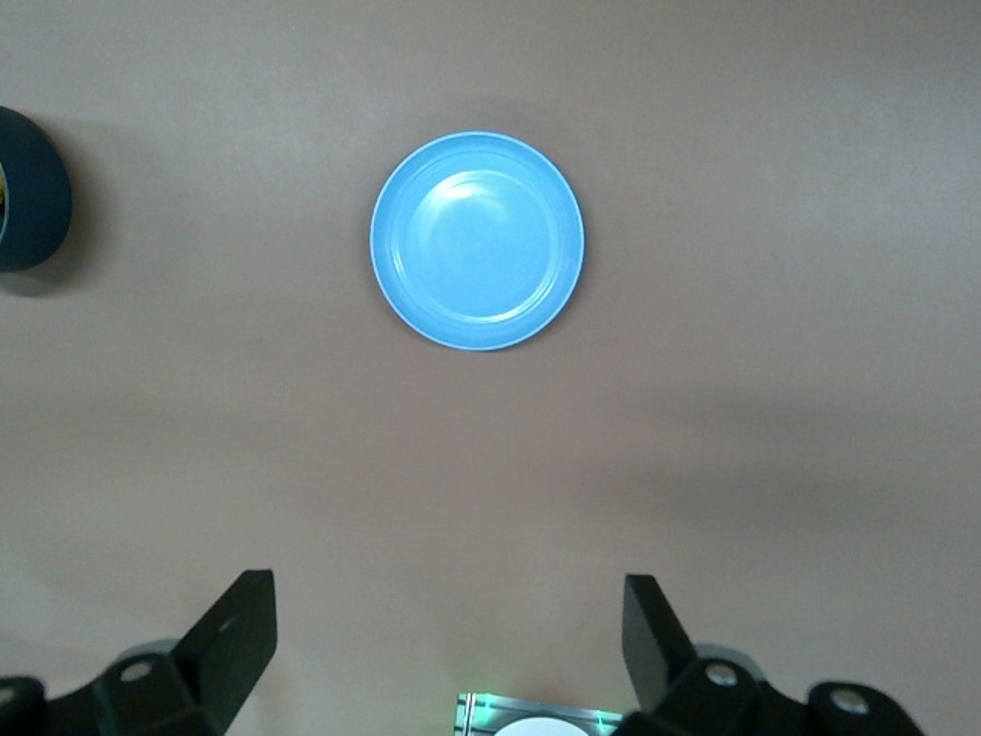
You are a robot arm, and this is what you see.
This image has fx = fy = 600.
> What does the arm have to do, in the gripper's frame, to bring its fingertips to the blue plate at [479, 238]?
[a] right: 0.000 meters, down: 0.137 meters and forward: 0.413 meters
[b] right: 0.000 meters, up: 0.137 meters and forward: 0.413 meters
b
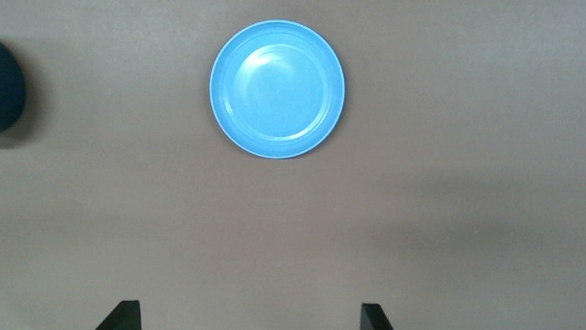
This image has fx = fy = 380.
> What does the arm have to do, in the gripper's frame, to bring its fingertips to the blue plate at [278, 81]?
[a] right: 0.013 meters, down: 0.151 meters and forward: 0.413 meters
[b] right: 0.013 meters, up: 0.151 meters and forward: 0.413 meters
b
